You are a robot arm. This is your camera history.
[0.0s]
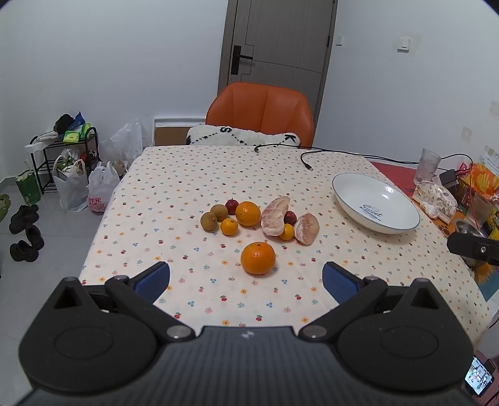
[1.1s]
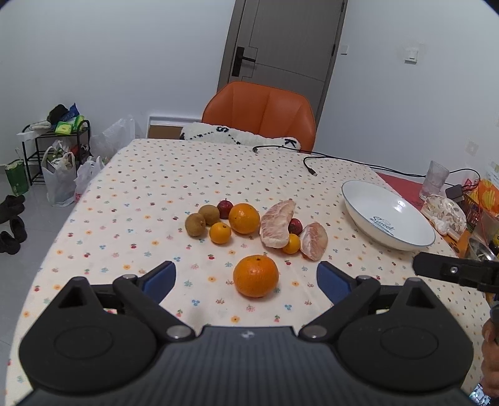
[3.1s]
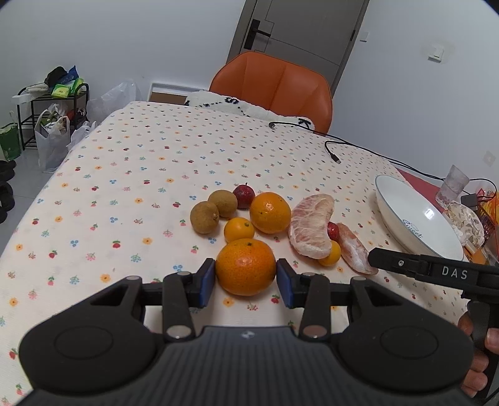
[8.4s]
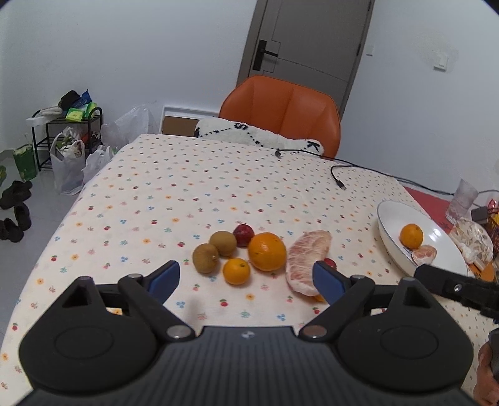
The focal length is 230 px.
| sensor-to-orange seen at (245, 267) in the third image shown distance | 14cm |
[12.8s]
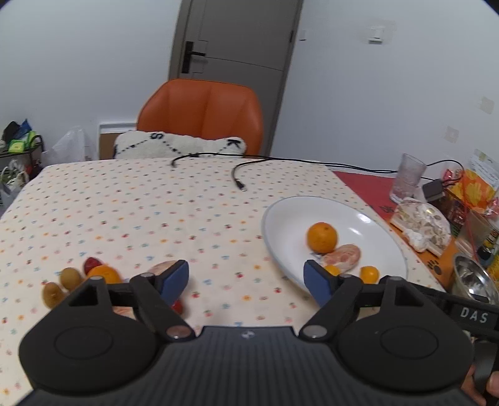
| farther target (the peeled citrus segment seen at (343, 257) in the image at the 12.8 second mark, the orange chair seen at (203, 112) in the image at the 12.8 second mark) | the orange chair |
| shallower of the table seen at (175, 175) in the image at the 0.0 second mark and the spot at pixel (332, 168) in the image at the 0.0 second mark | the table seen at (175, 175) in the image at the 0.0 second mark |
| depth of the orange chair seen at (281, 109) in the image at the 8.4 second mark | 87cm |
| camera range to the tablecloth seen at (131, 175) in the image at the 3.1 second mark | 23cm |
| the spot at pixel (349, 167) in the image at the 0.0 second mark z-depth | 64cm |
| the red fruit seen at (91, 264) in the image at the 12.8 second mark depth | 19cm |
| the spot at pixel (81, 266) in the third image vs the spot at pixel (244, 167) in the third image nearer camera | the spot at pixel (81, 266) in the third image |
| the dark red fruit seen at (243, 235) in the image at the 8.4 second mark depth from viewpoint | 25cm |
